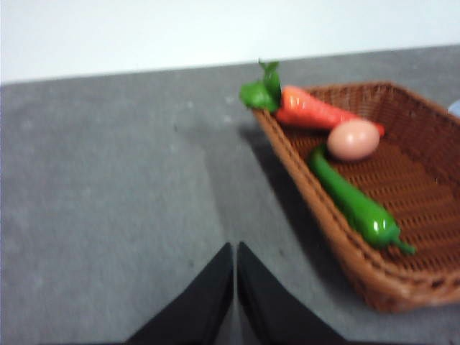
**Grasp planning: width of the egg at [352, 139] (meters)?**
About 0.055 meters.

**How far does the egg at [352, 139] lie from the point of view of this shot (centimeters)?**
It's about 34.6 centimeters away.

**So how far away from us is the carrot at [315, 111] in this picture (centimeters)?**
37.1 centimeters, roughly.

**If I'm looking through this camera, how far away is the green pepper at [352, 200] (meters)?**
It's 0.270 meters away.

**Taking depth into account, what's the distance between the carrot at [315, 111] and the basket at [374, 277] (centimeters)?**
Approximately 23.1 centimeters.

